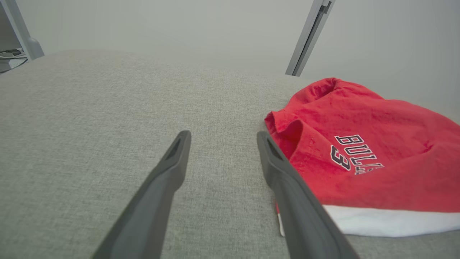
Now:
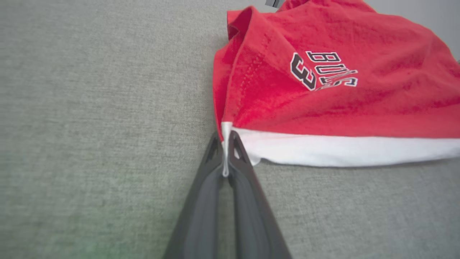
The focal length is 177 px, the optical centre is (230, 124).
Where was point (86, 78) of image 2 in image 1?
[159, 155]
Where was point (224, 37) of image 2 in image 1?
[251, 117]
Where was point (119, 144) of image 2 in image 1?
[179, 205]
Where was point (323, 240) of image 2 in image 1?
out of view
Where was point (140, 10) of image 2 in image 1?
[191, 97]
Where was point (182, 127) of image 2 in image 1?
[220, 194]
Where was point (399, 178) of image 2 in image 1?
[403, 246]
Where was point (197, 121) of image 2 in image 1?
[230, 189]
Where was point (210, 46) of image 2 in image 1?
[240, 125]
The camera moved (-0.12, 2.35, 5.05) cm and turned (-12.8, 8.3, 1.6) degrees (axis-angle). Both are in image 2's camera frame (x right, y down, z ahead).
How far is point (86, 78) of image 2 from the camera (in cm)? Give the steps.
In image 1: (159, 155)
Lens distortion: small
Without the rotation = (159, 155) rotated by (12.8, -8.3, -1.6) degrees = (129, 118)
Parallax in x = 129 − 86 = 43 px
Pixels from centre = 129 − 230 = -101 px
Depth = (focal length × move right − pixels from centre × move ahead) ÷ parallax = (177 × (-0.12) − (-101) × 5.05) ÷ 43 = (-21.24 − (-510.05)) ÷ 43 = 488.81 ÷ 43 = 11.4 cm
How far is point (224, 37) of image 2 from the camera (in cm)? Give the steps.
In image 1: (251, 117)
Lens distortion: small
Without the rotation = (251, 117) rotated by (12.8, -8.3, -1.6) degrees = (225, 76)
Parallax in y = 76 − 37 = 39 px
Pixels from centre = 76 − 124 = -48 px
Depth = (focal length × move down − pixels from centre × move ahead) ÷ parallax = (177 × 2.35 − (-48) × 5.05) ÷ 39 = (415.95 − (-242.4)) ÷ 39 = 658.35 ÷ 39 = 16.9 cm
